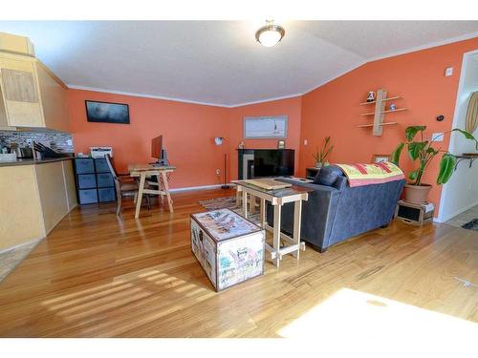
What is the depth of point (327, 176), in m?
1.817
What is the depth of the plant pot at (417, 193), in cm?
256.4
